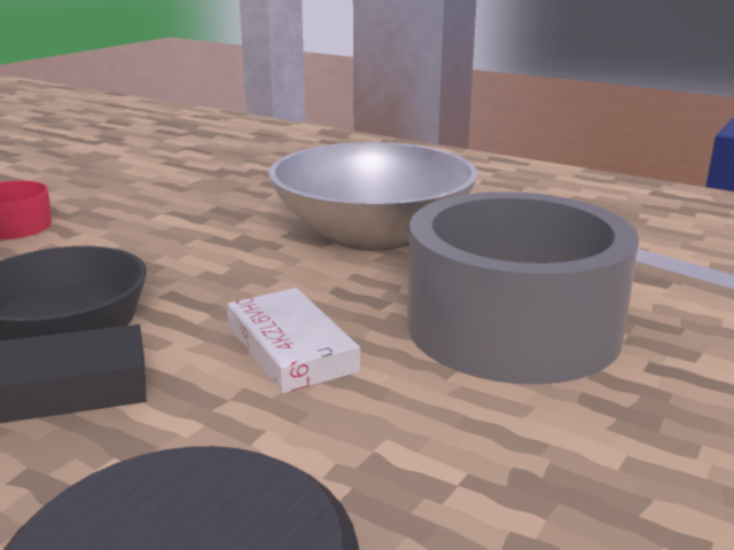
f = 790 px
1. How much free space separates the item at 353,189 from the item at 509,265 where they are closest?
approx. 0.023 meters
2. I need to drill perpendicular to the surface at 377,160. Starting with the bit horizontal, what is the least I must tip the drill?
approx. 30 deg
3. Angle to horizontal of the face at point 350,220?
approx. 58 deg
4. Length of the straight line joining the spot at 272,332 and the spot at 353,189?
approx. 0.181 meters
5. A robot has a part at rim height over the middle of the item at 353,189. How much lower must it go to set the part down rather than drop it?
approx. 0.035 meters
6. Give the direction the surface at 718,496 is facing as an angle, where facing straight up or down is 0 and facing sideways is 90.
approx. 0 deg
